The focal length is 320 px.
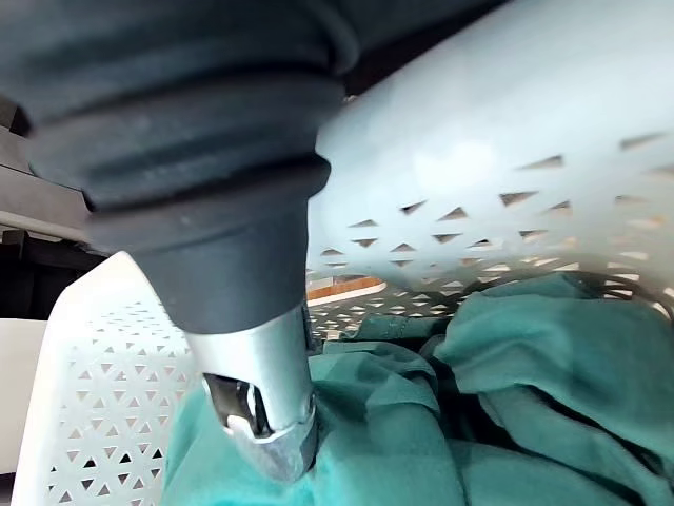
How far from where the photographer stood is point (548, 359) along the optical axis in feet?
0.273

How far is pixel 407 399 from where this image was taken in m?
0.092

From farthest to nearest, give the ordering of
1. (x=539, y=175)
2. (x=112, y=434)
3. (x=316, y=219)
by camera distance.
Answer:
(x=112, y=434)
(x=316, y=219)
(x=539, y=175)

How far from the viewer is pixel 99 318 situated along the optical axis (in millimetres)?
174

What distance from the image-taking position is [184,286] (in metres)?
0.055

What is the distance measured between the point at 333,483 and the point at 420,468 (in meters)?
0.022

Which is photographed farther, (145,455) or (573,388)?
(145,455)

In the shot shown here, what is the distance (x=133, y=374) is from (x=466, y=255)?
0.198 m

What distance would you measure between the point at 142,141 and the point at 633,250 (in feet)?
0.315

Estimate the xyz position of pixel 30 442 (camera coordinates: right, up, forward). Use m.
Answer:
(-0.146, -0.086, 0.150)

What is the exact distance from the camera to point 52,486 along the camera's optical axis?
0.484ft

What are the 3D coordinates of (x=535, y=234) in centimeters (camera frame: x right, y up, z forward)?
(4.7, 0.7, 7.2)

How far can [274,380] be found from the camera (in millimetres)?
65

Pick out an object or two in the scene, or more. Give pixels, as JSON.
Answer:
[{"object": "teal garment", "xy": [507, 359]}]

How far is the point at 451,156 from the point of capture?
0.053 metres

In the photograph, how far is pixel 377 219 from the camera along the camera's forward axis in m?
0.071

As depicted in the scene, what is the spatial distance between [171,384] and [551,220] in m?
0.215

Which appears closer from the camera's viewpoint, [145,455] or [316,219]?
[316,219]
